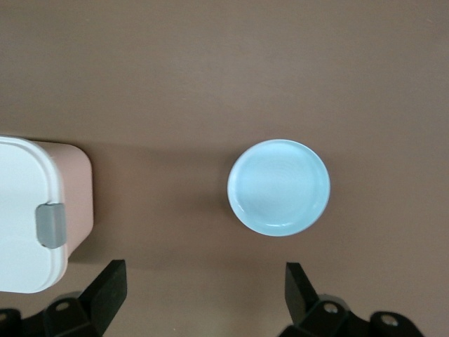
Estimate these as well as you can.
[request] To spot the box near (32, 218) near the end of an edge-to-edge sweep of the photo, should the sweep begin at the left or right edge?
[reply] right
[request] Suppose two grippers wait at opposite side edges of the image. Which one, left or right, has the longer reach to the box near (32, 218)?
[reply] right
